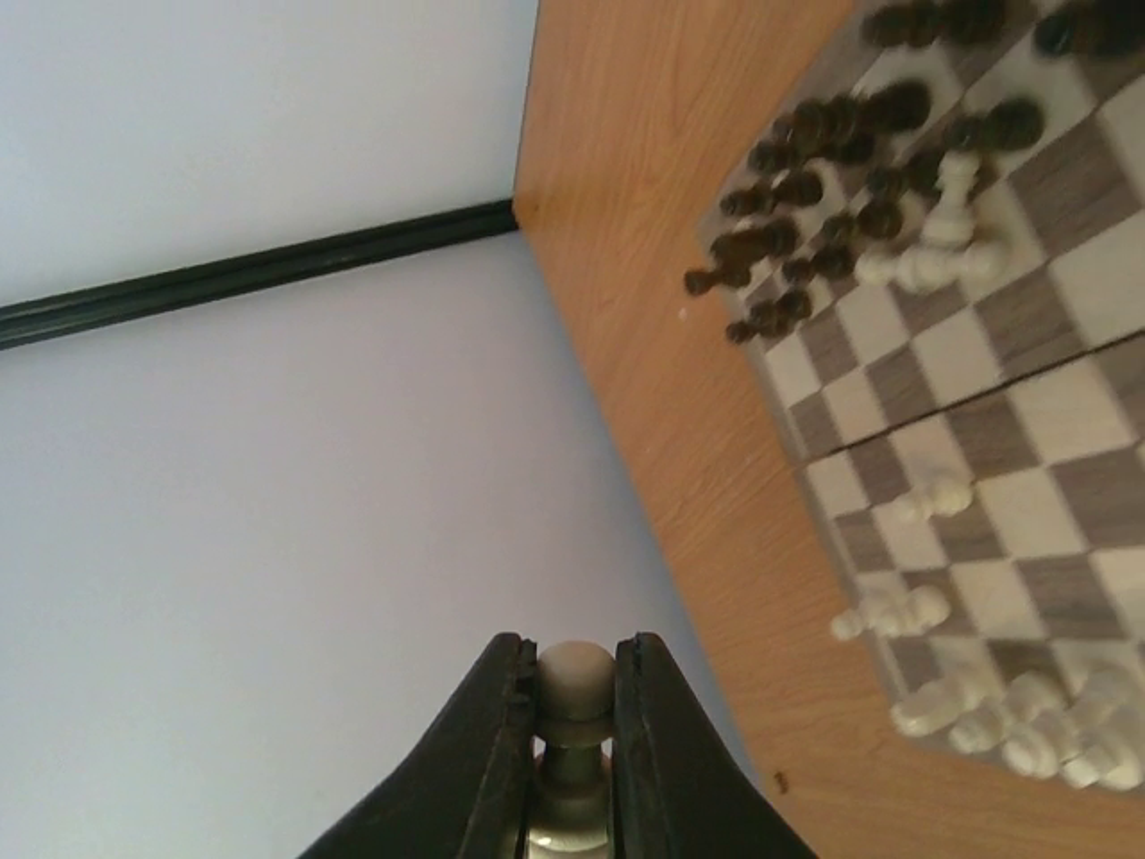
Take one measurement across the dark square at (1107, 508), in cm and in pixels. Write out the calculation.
Physical size ≈ 2.9 cm
Endpoints: (1095, 455), (1116, 546)
Apparent size = sqrt((1116 - 1095)^2 + (546 - 455)^2) = 93 px
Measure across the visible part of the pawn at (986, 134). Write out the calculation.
Physical size ≈ 2.7 cm
Endpoints: (953, 148), (1041, 114)
Apparent size = sqrt((1041 - 953)^2 + (148 - 114)^2) = 94 px
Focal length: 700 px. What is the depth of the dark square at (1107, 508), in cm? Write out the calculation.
Depth = focal length * physical size / apparent size = 700 * 2.9 / 93 = 21.8 cm
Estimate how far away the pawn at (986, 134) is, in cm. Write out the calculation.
Depth = focal length * physical size / apparent size = 700 * 2.7 / 94 = 20.1 cm
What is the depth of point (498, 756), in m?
0.061
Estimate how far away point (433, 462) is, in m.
0.703
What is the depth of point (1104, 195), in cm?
18.7
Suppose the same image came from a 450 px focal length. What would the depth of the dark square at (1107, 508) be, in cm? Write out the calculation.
Depth = focal length * physical size / apparent size = 450 * 2.9 / 93 = 14.0 cm
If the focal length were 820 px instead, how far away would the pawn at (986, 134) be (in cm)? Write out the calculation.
Depth = focal length * physical size / apparent size = 820 * 2.7 / 94 = 23.6 cm
